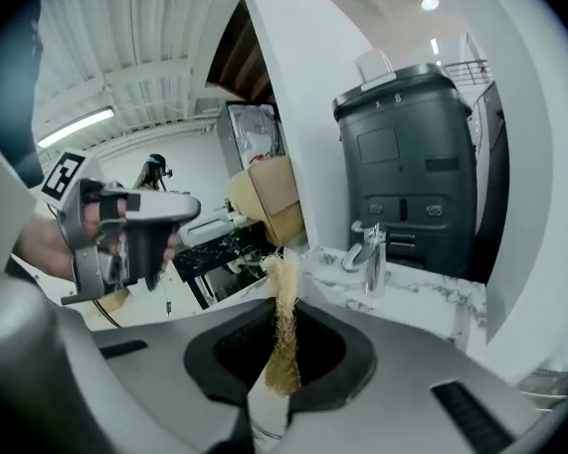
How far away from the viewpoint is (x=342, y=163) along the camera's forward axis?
89.1 centimetres

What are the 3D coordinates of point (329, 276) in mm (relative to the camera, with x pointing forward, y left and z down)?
(391, -125, 136)

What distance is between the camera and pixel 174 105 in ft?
6.034

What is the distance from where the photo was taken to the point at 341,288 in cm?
33.7

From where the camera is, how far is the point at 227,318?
72 mm

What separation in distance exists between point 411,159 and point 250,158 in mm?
1373

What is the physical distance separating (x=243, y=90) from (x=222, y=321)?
268.2cm

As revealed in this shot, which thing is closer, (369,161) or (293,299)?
(293,299)

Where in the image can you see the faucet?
(370, 251)

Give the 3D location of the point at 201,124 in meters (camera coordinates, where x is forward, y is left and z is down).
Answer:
(2.377, 1.610, -1.996)

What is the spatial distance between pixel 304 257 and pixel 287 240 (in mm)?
444

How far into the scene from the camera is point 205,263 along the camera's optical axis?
2.260 feet

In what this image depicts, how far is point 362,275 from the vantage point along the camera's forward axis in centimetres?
35.6

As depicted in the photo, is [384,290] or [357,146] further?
[357,146]

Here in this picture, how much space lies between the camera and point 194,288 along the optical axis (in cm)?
66.6

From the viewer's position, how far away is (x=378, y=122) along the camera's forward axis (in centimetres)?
43.2

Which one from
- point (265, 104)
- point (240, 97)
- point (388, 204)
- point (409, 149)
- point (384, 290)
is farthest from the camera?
point (240, 97)

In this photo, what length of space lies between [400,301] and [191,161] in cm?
371.5
